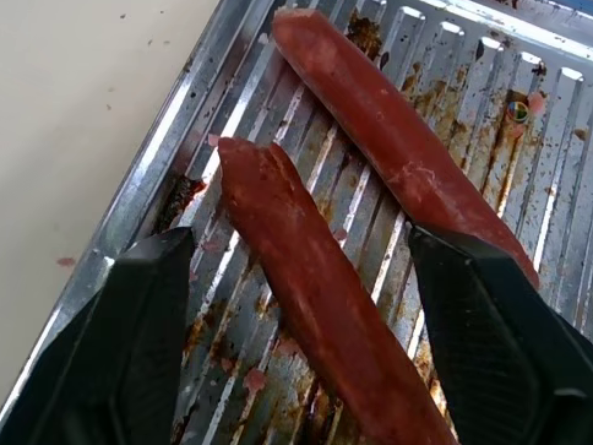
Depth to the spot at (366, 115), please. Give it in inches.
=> 5.0 in
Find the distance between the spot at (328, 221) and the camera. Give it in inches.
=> 5.4 in
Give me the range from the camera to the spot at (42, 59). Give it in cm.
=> 14.6 cm
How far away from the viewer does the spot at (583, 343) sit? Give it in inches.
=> 2.6 in
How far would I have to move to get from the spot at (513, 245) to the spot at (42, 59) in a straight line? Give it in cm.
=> 14.6 cm
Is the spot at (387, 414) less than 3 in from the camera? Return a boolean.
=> False
